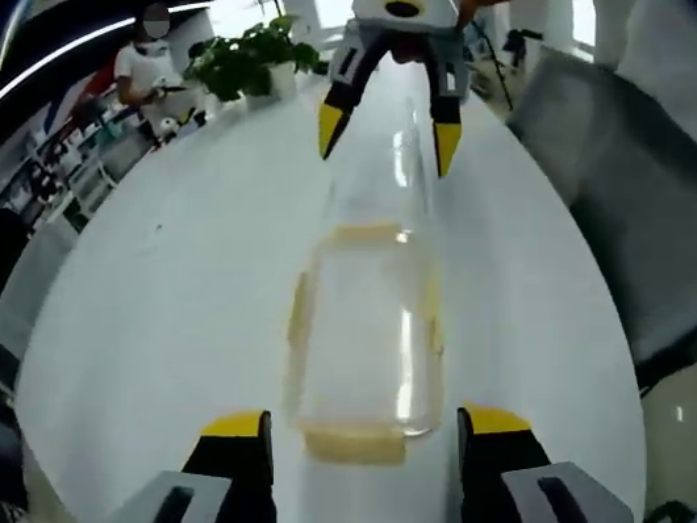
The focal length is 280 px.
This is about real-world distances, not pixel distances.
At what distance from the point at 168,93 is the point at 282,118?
0.95 metres

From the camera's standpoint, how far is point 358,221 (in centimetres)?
28.9

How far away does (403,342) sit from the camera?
0.20 metres

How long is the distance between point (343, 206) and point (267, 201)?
0.364 feet

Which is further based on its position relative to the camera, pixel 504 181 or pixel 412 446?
pixel 504 181

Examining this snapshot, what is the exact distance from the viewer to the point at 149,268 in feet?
1.09

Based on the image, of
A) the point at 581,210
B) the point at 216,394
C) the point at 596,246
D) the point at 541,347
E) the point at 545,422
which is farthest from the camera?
the point at 581,210

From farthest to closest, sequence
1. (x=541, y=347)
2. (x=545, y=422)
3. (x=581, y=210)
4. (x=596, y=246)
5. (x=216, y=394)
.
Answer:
(x=581, y=210) → (x=596, y=246) → (x=216, y=394) → (x=541, y=347) → (x=545, y=422)

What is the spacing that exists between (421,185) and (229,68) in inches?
25.99

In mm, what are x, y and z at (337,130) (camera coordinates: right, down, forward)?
(-10, -110, 216)

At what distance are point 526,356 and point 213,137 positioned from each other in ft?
2.64

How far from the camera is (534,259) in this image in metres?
0.21

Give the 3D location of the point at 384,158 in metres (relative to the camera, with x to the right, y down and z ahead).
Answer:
(0.048, -0.142, 0.363)

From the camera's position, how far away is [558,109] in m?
0.29

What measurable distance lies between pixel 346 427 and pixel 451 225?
206mm

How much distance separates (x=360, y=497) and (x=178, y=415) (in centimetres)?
17.1

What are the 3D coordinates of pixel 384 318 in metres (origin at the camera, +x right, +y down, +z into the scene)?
(0.028, 0.044, 0.213)

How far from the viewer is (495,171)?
1.009ft

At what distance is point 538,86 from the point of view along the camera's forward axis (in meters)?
0.31

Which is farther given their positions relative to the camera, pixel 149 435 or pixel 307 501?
pixel 149 435

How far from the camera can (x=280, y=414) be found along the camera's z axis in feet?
0.58

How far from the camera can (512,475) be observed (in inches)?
1.91
